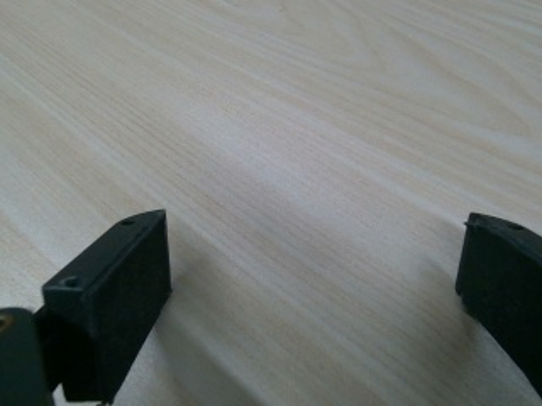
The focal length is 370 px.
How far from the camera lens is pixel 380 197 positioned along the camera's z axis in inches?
4.51

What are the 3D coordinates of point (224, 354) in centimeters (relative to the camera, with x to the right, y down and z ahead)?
(-1.2, 3.8, 9.3)

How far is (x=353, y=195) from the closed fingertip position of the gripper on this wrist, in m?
0.02

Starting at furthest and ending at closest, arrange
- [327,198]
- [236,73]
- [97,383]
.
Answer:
[236,73]
[327,198]
[97,383]

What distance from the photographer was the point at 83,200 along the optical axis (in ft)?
0.38

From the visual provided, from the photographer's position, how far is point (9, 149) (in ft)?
0.41

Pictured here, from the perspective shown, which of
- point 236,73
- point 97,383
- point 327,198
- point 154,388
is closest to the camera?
point 97,383

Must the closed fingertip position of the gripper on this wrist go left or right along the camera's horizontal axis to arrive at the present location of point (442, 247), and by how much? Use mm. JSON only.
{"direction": "right", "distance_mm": 39}

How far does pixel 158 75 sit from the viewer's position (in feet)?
0.47

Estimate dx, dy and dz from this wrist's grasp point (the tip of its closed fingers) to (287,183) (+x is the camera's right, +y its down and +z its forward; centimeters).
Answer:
(-0.6, -1.3, 0.5)

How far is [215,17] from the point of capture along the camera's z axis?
0.16 m

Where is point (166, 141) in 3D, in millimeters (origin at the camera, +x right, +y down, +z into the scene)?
(-36, -21, 127)

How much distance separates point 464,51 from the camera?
147mm

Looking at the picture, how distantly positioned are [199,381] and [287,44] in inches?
5.00

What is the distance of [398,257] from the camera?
0.343 feet

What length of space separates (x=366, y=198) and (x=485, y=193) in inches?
1.49

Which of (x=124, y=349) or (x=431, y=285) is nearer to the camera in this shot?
(x=124, y=349)

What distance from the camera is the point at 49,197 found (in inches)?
4.60

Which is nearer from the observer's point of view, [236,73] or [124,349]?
[124,349]

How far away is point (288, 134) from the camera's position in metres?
0.13

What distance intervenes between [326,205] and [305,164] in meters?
0.02

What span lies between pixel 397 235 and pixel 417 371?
0.120 feet

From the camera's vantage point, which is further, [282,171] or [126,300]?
[282,171]

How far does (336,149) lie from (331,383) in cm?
7.1

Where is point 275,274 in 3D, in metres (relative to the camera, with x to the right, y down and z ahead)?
(0.001, 0.020, 0.103)

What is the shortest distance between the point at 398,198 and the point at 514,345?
0.177 feet

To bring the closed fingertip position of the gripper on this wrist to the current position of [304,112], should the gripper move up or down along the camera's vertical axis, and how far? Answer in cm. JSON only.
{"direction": "up", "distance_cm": 3.9}
